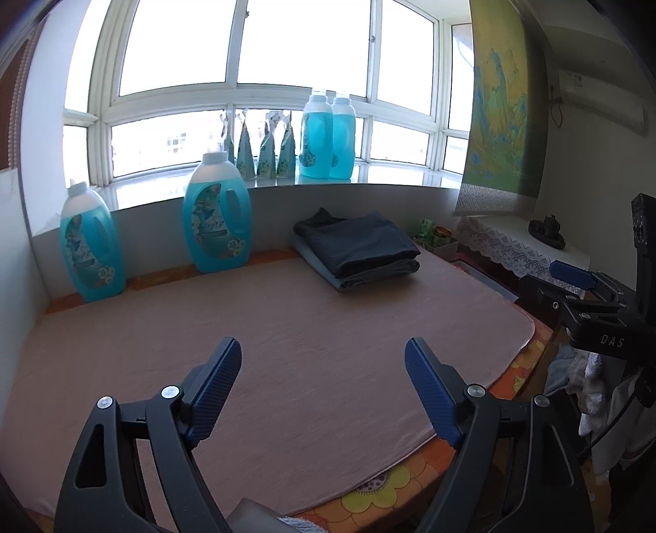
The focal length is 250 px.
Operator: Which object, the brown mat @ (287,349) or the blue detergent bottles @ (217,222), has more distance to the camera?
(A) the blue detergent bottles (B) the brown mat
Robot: A
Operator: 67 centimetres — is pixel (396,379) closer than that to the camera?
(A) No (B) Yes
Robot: B
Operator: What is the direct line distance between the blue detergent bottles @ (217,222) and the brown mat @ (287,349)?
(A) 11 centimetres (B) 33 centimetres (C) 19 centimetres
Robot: B
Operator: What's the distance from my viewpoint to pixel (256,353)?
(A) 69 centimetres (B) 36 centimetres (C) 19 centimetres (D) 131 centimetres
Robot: B
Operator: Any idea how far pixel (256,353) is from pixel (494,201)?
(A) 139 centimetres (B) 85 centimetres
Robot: A
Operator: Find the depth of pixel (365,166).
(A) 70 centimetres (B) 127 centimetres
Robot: B
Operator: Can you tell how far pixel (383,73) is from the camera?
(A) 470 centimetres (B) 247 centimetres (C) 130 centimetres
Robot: C
